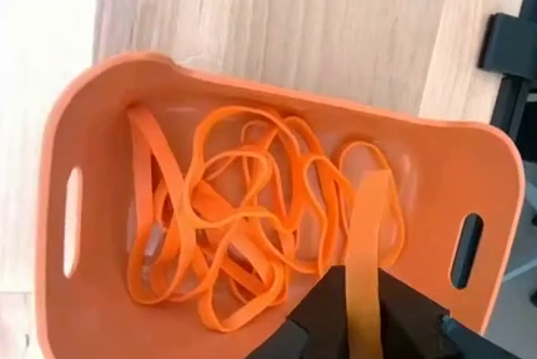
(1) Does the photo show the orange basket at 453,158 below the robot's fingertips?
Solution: no
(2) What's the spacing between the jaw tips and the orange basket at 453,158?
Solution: ~84 mm
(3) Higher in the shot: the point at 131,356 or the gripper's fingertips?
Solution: the gripper's fingertips
